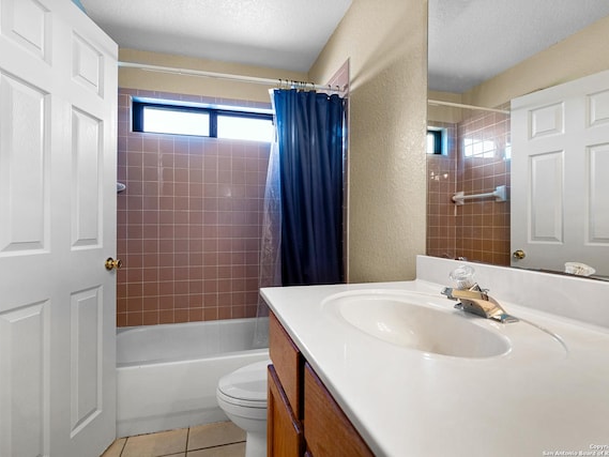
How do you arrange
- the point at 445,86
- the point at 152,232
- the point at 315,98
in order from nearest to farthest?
1. the point at 445,86
2. the point at 315,98
3. the point at 152,232

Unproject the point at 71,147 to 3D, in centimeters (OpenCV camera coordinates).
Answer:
(-93, -32, 115)

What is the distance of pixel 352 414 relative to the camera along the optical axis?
0.36m

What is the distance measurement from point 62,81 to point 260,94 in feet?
5.04

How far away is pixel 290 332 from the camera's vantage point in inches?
26.3

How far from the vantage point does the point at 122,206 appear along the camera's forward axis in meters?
2.16

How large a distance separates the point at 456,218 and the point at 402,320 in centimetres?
46

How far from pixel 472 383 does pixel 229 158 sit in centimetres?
228

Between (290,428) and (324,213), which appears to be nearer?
(290,428)

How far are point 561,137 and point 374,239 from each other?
87cm

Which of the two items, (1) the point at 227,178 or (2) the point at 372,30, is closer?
(2) the point at 372,30

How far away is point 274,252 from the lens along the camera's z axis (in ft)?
6.46

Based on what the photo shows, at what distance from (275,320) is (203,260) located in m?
1.63

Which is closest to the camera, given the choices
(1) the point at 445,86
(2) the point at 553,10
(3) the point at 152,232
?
(2) the point at 553,10

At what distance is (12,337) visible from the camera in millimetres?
938

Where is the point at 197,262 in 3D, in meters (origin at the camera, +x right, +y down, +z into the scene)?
(-0.85, 0.27, 2.32)

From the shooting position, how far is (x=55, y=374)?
3.57 ft

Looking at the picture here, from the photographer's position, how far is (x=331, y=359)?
1.65 feet

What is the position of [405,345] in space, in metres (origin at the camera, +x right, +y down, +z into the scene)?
(0.28, 0.33, 0.86)

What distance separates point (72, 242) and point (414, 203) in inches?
55.1

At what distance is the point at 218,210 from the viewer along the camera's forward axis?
237 cm

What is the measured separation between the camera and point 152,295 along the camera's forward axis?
221 centimetres

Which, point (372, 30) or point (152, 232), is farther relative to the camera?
point (152, 232)
